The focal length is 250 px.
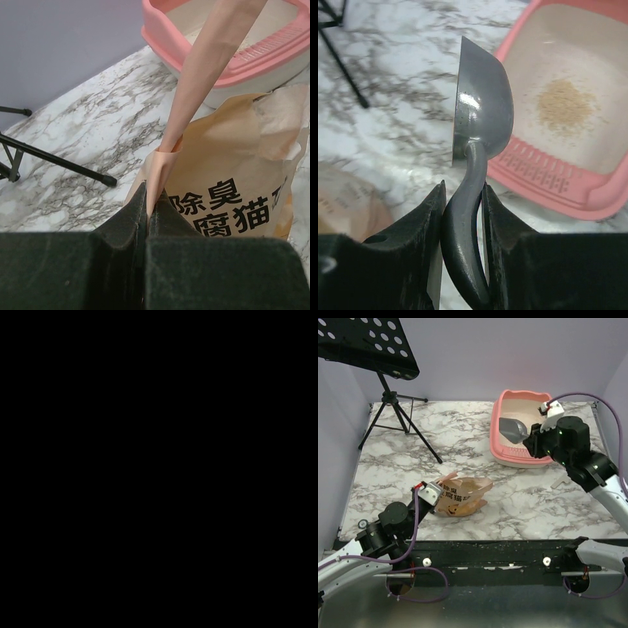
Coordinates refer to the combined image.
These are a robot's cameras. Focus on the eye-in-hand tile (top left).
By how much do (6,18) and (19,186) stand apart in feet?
1.178

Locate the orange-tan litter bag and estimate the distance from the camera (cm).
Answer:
(240, 187), 17.7 cm

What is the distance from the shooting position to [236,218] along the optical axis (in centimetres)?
18.8

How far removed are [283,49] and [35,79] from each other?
1.871ft

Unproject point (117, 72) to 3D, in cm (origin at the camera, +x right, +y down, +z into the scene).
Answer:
(-10.1, -22.2, 68.3)

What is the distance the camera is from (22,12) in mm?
556

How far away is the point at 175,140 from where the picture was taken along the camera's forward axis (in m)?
0.107

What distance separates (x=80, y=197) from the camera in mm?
462

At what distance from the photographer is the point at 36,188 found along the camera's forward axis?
0.508 metres

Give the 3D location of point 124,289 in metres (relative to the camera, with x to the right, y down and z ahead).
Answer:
(-0.007, 0.032, 0.059)

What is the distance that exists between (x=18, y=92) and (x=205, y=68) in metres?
0.674

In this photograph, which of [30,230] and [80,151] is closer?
[30,230]

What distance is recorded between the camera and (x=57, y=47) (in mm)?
631

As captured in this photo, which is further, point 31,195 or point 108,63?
point 108,63

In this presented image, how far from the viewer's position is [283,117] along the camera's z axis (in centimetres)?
18.1

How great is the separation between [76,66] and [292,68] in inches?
20.45

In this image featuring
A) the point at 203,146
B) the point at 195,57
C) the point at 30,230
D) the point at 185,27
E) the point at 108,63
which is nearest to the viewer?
the point at 195,57

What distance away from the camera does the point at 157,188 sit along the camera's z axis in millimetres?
109
